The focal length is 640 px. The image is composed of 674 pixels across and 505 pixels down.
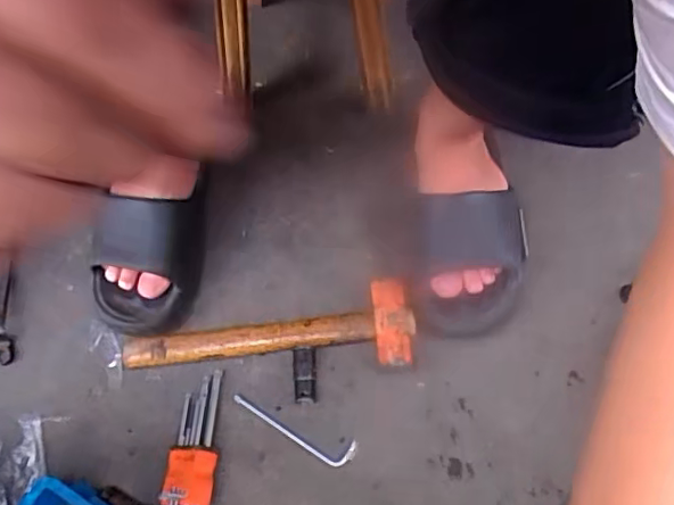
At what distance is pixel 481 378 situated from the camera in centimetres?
65.7

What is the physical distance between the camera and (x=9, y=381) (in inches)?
26.70

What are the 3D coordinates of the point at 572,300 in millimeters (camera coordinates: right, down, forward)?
(249, 51, 676)

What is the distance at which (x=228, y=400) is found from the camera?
2.158ft

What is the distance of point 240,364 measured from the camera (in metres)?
0.675

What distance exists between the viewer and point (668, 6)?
0.801ft

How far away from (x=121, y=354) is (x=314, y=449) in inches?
9.21

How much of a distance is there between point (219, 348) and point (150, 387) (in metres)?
0.087

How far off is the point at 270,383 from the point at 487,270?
0.835 ft

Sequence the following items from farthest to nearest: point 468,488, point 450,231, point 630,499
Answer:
point 450,231 > point 468,488 > point 630,499

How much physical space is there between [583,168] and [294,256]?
0.338 m

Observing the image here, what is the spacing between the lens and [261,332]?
26.14 inches

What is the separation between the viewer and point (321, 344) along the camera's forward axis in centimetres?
65.9

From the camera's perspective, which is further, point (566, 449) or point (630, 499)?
point (566, 449)

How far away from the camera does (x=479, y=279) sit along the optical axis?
0.660 meters

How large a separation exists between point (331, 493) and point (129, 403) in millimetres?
232

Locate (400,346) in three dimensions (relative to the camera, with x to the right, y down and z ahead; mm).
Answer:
(64, 94, 641)

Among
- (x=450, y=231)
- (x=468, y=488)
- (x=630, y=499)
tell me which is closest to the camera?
(x=630, y=499)

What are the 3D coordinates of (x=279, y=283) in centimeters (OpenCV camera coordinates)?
(-6.4, 3.5, 70.8)

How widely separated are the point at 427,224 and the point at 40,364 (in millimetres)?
442

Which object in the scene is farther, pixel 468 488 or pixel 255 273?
pixel 255 273

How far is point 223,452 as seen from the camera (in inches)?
25.13

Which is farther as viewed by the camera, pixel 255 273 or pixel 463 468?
pixel 255 273
